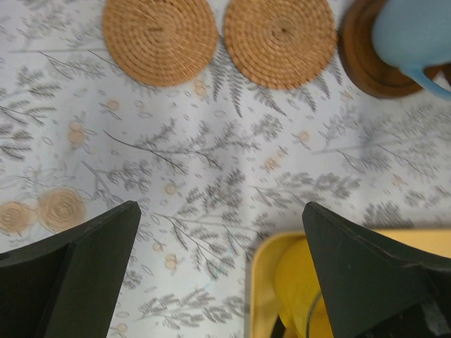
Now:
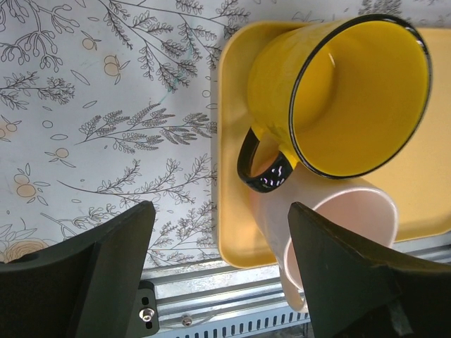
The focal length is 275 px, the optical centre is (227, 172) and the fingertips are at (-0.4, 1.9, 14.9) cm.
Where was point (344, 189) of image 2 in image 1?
out of view
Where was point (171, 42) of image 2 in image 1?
[216, 244]
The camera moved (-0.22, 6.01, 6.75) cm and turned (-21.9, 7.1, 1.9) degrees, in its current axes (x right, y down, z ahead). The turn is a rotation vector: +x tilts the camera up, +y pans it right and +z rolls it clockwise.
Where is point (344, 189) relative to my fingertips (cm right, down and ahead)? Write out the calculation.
Same point in image 1: out of view, so can't triangulate
Depth by eye ≈ 16.6 cm
Right of the camera = (x - centre x) · depth / focal length = (344 - 227) · 16.6 / 275 = 7.1 cm
Down from the camera = (y - centre y) · depth / focal length = (189 - 172) · 16.6 / 275 = 1.0 cm
Offset = (right, down, depth) - fingertips = (7.1, 1.0, 16.6) - (-0.4, 1.9, 14.9) = (7.5, -0.9, 1.7) cm
Between the fingers? no
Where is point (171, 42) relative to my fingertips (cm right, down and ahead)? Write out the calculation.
Same point in image 1: (216, 244)
Lens distortion: small
Without the rotation = (216, 244) rotated by (21.9, -7.1, -1.9) degrees = (182, 138)
Disparity in y = 138 - 42 = 96 px
Pixels from centre = 138 - 172 = -34 px
Depth = (focal length · move down - pixels from centre · move ahead) / disparity = (275 · 6.01 - (-34) · 6.75) / 96 = (1652.75 - (-229.5)) / 96 = 1882.25 / 96 = 19.6 cm
Right of the camera = (x - centre x) · depth / focal length = (171 - 227) · 19.6 / 275 = -4.0 cm
Down from the camera = (y - centre y) · depth / focal length = (42 - 172) · 19.6 / 275 = -9.3 cm
Offset = (right, down, depth) - fingertips = (-4.0, -9.3, 19.6) - (-0.4, 1.9, 14.9) = (-3.6, -11.2, 4.7) cm
Between the fingers? no
